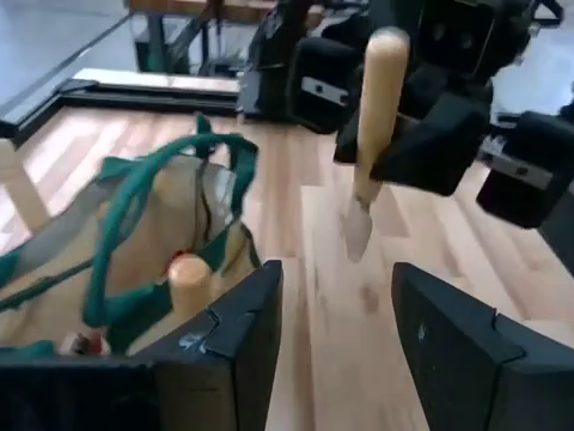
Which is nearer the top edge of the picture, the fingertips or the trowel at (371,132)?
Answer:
the trowel at (371,132)
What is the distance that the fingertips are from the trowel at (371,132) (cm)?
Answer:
10.2 cm
